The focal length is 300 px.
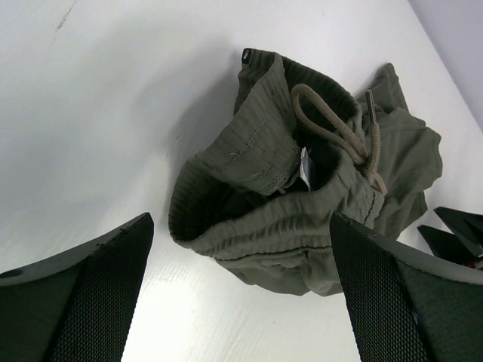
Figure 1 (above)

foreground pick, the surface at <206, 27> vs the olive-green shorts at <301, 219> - The olive-green shorts at <301, 219>
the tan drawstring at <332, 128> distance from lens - 20.3 cm
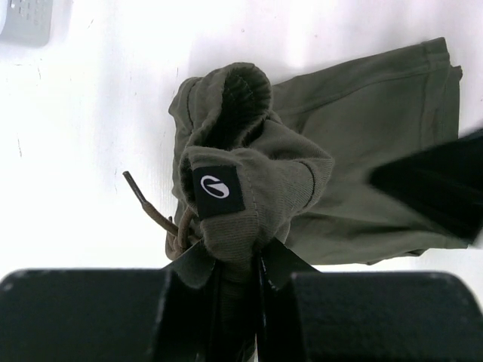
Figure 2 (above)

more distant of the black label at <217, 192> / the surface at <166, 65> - The surface at <166, 65>
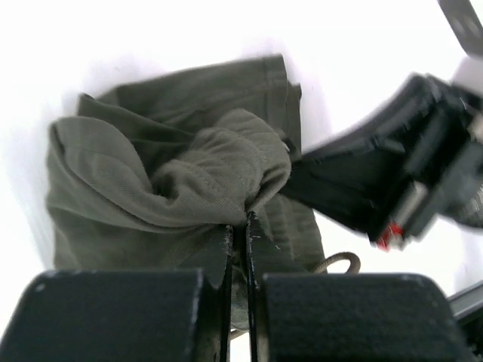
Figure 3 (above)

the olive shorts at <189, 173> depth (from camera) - 13.7 cm
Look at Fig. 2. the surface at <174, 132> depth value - 35.5 cm
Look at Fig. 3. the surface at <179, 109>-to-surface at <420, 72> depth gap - 10.8 cm
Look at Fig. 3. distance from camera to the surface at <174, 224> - 13.8 cm
